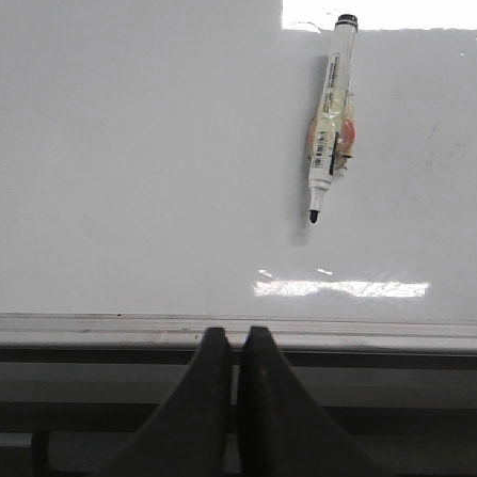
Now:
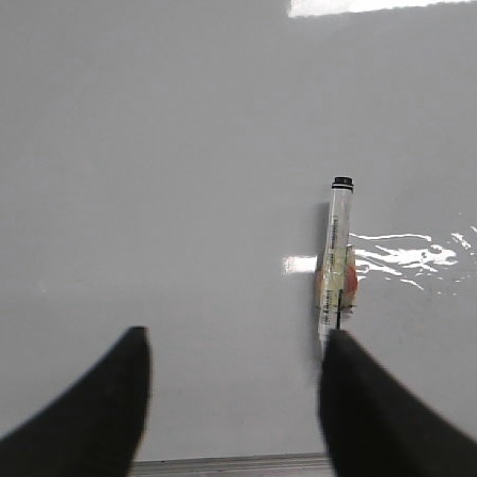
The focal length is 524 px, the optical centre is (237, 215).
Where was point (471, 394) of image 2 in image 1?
[471, 266]
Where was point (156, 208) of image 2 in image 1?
[138, 46]
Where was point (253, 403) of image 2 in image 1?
[228, 258]
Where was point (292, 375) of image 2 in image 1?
[275, 231]
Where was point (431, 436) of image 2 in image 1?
on the gripper
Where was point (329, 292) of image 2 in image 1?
[324, 134]
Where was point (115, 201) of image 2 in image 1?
[94, 34]
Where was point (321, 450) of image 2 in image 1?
[301, 315]
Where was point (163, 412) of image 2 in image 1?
[126, 260]
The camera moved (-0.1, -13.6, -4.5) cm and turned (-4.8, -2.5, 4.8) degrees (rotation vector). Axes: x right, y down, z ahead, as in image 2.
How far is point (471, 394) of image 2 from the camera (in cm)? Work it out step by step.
Match in image 1: (471, 266)
Lens distortion: small
Without the rotation = (471, 266) rotated by (4.8, 2.5, -4.8) degrees = (500, 202)
Disparity in y = 202 - 394 = -192 px
Pixels from centre = 202 - 215 = -13 px
Depth = (focal length * move down - pixels from centre * move ahead) / disparity = (524 * (-13.6) - (-13) * (-4.5)) / (-192) = (-7126.4 - 58.5) / (-192) = -7184.9 / (-192) = 37.4 cm
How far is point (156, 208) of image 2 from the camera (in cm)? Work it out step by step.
Match in image 1: (138, 46)
Lens distortion: small
Without the rotation = (138, 46) rotated by (4.8, 2.5, -4.8) degrees = (143, 6)
Disparity in y = 6 - 208 = -202 px
Pixels from centre = 6 - 215 = -209 px
Depth = (focal length * move down - pixels from centre * move ahead) / disparity = (524 * (-13.6) - (-209) * (-4.5)) / (-202) = (-7126.4 - 940.5) / (-202) = -8066.9 / (-202) = 39.9 cm
